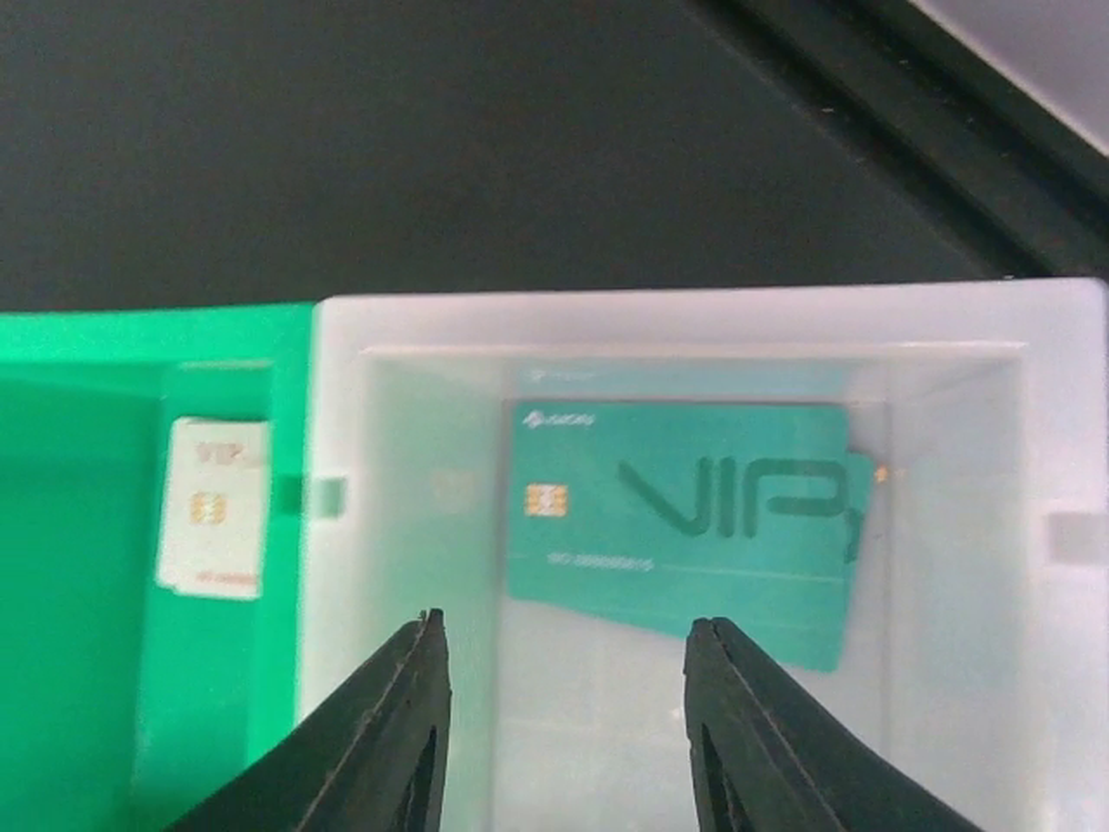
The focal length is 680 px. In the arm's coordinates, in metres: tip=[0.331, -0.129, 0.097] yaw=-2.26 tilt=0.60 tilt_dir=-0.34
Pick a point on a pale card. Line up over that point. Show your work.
Pale card: pixel (217, 503)
Where the gripper would land: (639, 579)
Error right in the image ~ -0.132 m
Error up in the image ~ 0.019 m
Image right, in the arm's axes = (cos(yaw), sin(yaw)) = (cos(-2.26), sin(-2.26)) = (-0.636, -0.772)
Image up, in the arm's axes = (-sin(yaw), cos(yaw)) = (0.772, -0.636)
Move = error right * image right + error up * image up = -0.132 * (-0.636, -0.772) + 0.019 * (0.772, -0.636) = (0.099, 0.090) m
Target = tip + move = (0.331, -0.129) + (0.099, 0.090) = (0.430, -0.039) m
Distance to move = sqrt(0.099**2 + 0.090**2) = 0.134 m
Lined up already (within 0.02 m)? 0.134 >= 0.02, so no
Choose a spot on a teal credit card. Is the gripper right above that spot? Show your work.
Teal credit card: pixel (685, 520)
Where the gripper would land: (639, 579)
Error right in the image ~ 0.012 m
Error up in the image ~ 0.015 m
Image right, in the arm's axes = (cos(yaw), sin(yaw)) = (cos(-2.26), sin(-2.26)) = (-0.636, -0.772)
Image up, in the arm's axes = (-sin(yaw), cos(yaw)) = (0.772, -0.636)
Move = error right * image right + error up * image up = 0.012 * (-0.636, -0.772) + 0.015 * (0.772, -0.636) = (0.004, -0.019) m
Target = tip + move = (0.331, -0.129) + (0.004, -0.019) = (0.335, -0.148) m
Distance to move = sqrt(0.004**2 + (-0.019)**2) = 0.019 m
Lined up (within 0.02 m)? 0.019 < 0.02, so yes
